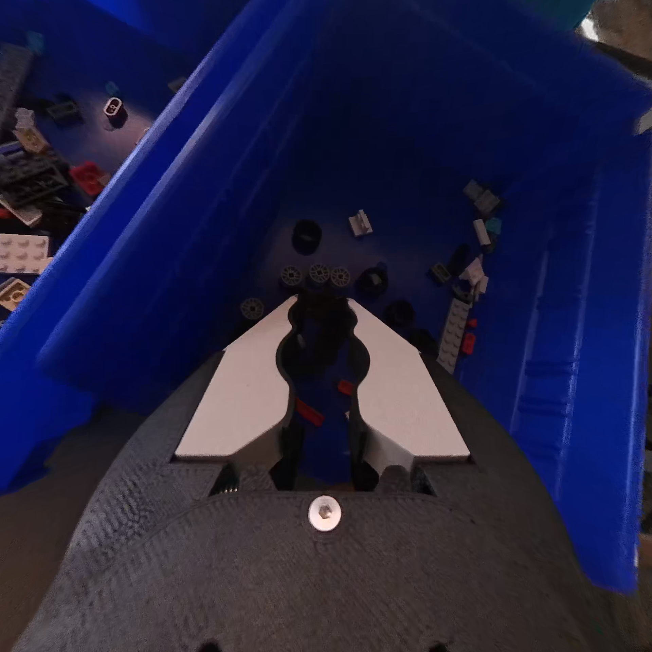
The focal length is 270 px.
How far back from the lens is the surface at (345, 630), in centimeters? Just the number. 3.8
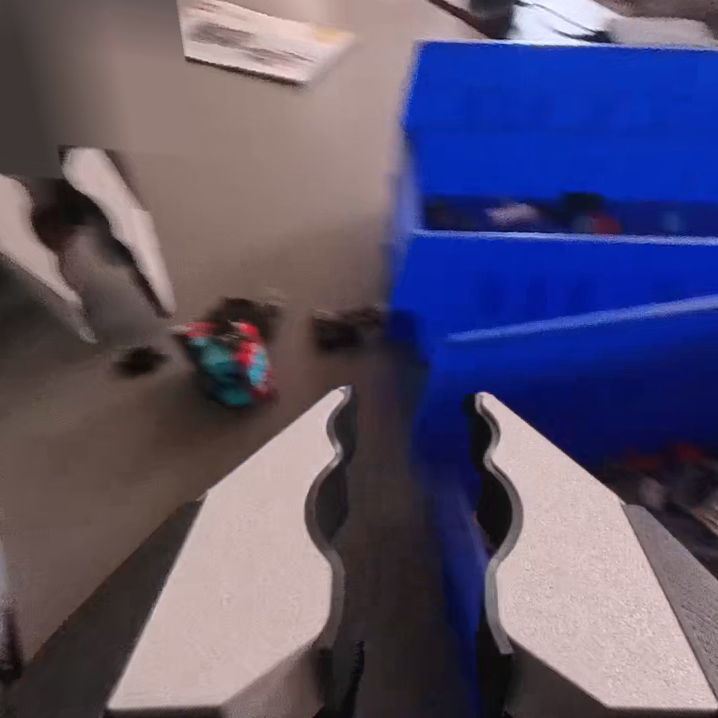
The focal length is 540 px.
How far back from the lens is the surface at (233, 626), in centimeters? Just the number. 7.0
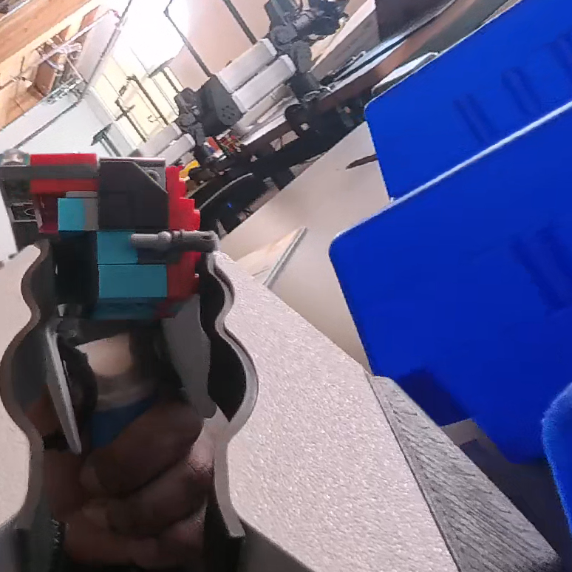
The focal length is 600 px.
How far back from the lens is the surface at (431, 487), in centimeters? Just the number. 8.4
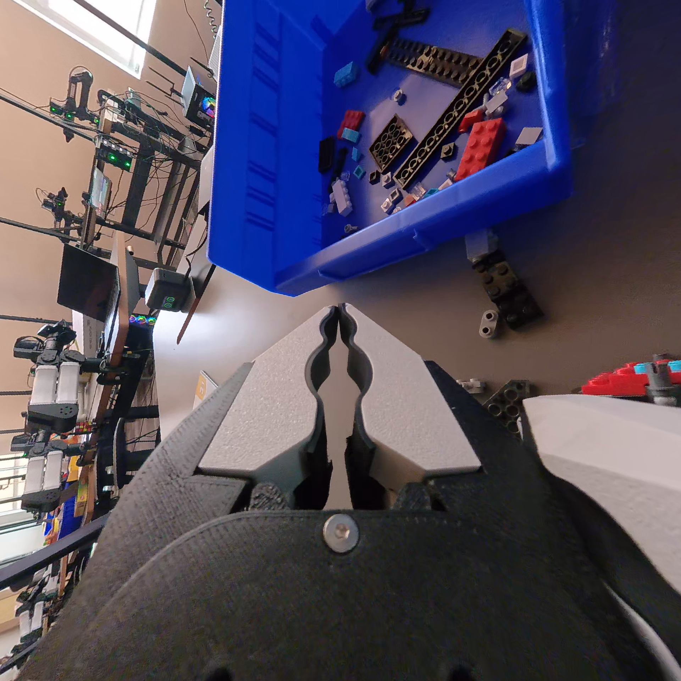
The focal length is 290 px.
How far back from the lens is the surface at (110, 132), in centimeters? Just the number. 204.7
